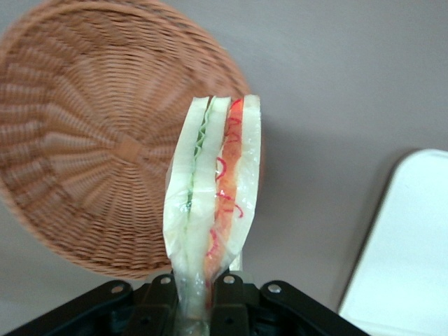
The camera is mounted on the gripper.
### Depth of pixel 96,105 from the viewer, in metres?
~0.301 m

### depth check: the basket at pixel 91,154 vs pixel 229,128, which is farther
the basket at pixel 91,154

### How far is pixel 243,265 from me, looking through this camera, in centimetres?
~36.1 cm

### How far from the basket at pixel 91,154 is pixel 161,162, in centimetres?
~8.5 cm

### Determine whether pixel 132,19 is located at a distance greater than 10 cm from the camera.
yes

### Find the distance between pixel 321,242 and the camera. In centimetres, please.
~34.3 cm

